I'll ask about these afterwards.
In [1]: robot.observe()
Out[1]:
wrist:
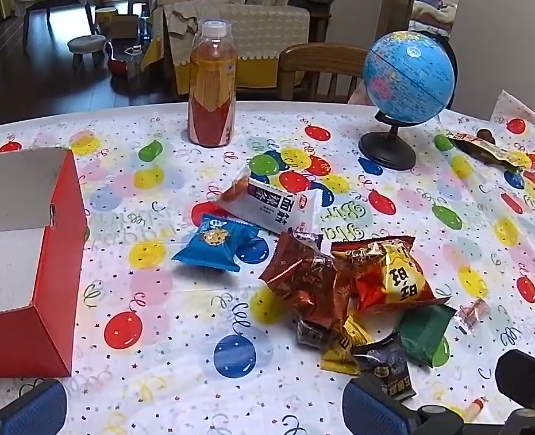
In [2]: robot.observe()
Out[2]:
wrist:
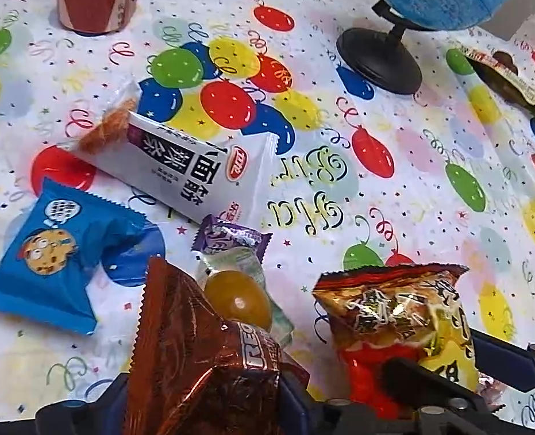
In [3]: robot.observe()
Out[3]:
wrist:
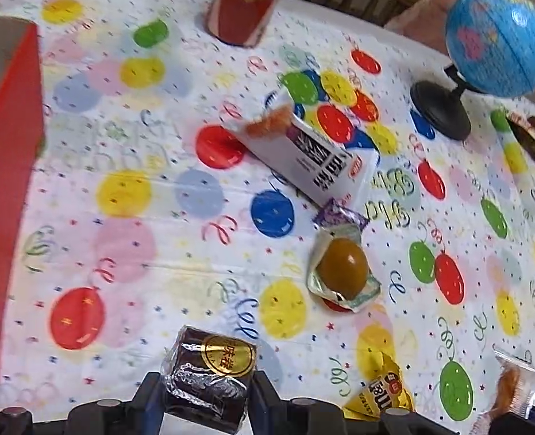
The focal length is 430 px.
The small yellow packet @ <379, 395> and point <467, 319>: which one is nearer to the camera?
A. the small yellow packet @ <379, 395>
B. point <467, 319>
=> A
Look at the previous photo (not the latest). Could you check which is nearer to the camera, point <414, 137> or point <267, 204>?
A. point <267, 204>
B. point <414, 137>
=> A
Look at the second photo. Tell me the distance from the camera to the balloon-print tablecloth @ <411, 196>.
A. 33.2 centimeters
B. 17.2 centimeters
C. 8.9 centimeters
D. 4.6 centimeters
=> A
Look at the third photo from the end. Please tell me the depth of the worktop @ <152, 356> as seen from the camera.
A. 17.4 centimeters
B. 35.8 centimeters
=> B
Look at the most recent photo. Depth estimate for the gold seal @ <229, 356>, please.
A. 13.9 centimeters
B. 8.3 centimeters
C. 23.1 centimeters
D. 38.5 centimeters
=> A
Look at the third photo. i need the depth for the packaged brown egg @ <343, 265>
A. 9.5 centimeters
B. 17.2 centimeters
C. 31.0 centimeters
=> C
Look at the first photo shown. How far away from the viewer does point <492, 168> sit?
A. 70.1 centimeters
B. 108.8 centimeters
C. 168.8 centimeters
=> A
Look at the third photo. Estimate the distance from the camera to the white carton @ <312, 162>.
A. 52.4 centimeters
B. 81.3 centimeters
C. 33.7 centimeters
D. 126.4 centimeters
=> C
